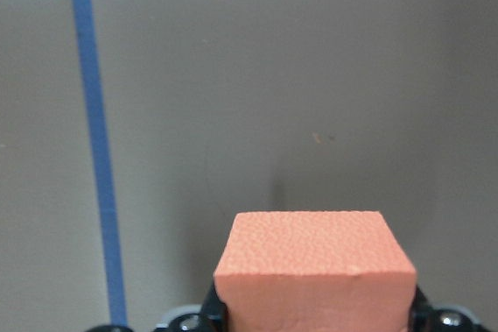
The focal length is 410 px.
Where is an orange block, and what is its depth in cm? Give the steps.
Position in the image: (315, 286)
Endpoints: (226, 303), (410, 303)
Apparent span = 410 - 226 = 184 px
Physical span ~ 5.4 cm
Depth = focal length * physical span / apparent span = 410 * 5.4 / 184 = 12.0 cm
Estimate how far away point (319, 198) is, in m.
0.210
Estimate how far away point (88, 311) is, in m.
0.227
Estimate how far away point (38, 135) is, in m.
0.213
